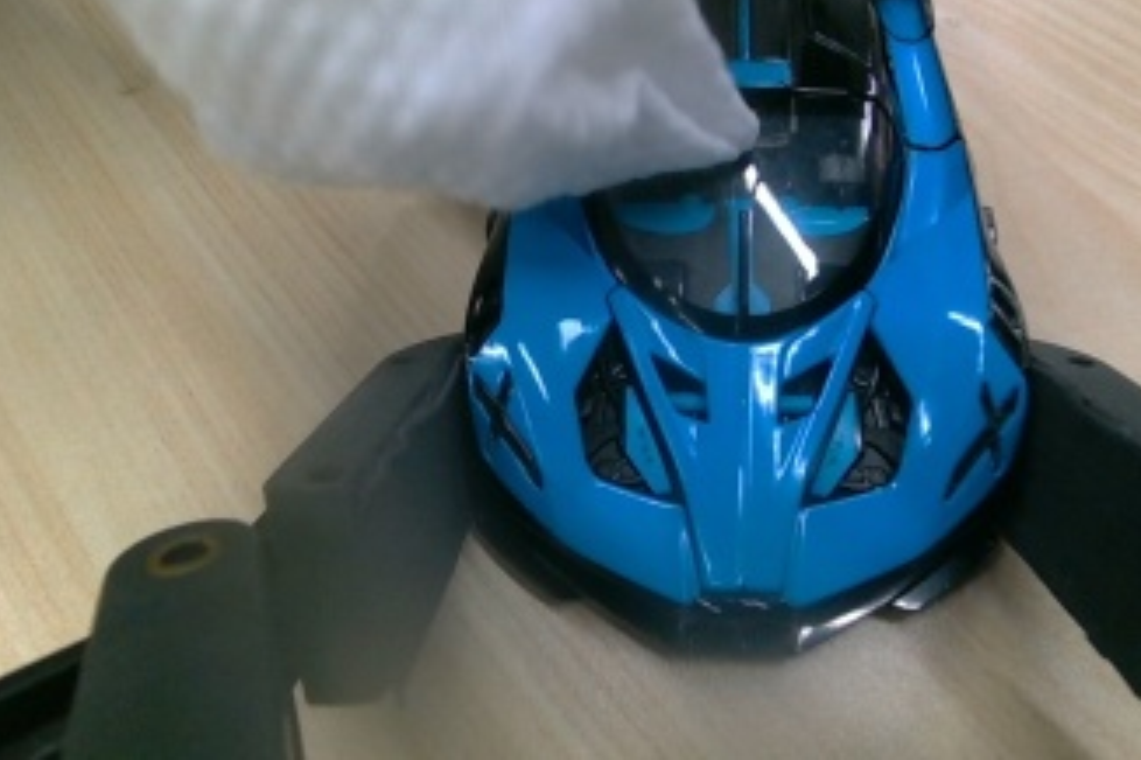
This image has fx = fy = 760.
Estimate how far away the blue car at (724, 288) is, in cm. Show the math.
Physical size ≈ 5.9 cm
Opposite edges: (470, 306), (1004, 270)
Apparent size = sqrt((1004 - 470)^2 + (306 - 270)^2) = 535 px
Distance from the camera = focal length * physical size / apparent size = 760 * 5.9 / 535 = 8.4 cm
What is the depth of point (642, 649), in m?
0.094
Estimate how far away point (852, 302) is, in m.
0.081
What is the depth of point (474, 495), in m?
0.085
